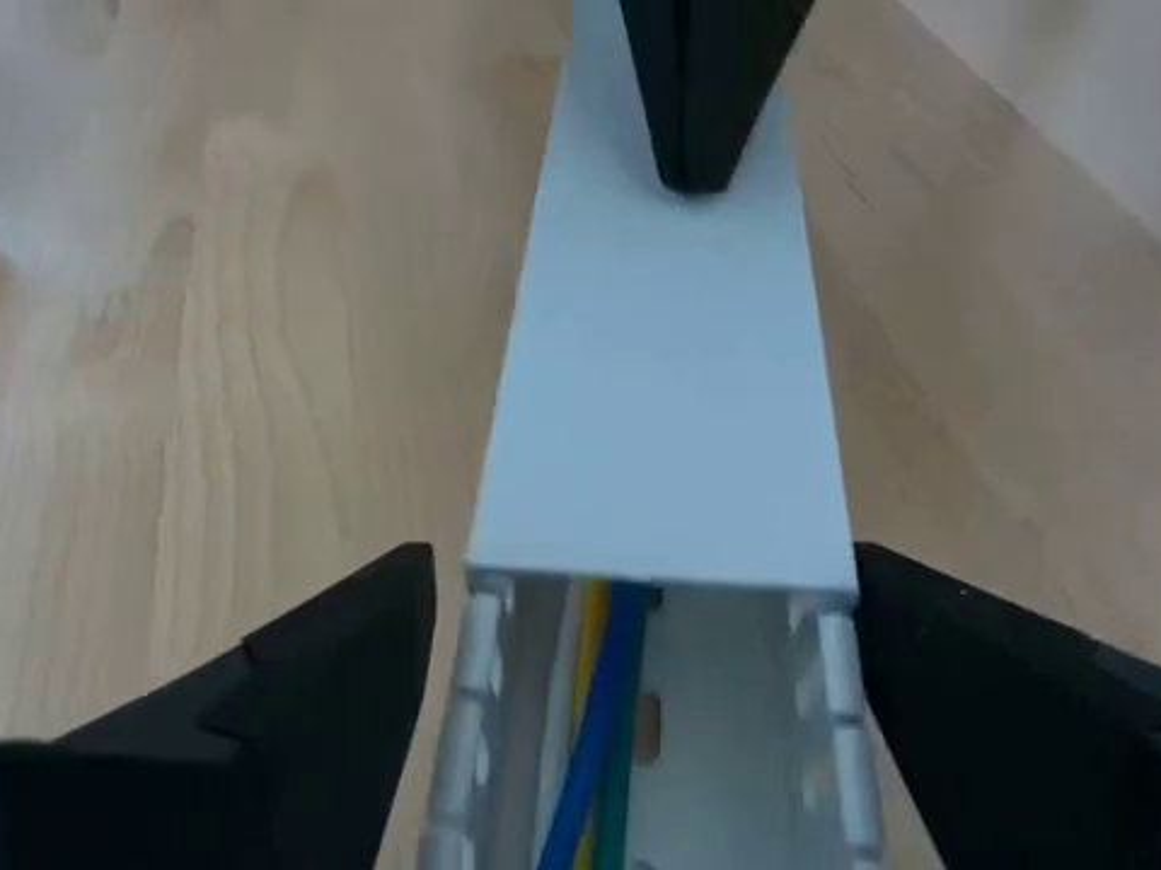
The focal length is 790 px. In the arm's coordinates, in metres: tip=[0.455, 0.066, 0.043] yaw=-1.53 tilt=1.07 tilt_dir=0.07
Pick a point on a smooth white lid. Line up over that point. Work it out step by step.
Smooth white lid: at (671, 387)
Going straight down, the gripper lands at: (651, 578)
Offset right in the picture ≈ 0.005 m
Offset up in the picture ≈ 0.022 m
Picture right, in the arm's axes = (cos(yaw), sin(yaw)) = (cos(-1.53), sin(-1.53)) = (0.041, -0.999)
Picture up, in the arm's axes = (-sin(yaw), cos(yaw)) = (0.999, 0.041)
Move = offset right · picture right + offset up · picture up = 0.005 · (0.041, -0.999) + 0.022 · (0.999, 0.041) = (0.022, -0.004) m
Target = tip + move = (0.455, 0.066) + (0.022, -0.004) = (0.477, 0.062) m
Length of the move = √(0.022² + (-0.004)²) = 0.022 m
Lined up already (within 0.02 m)? 0.022 ≥ 0.02, so no
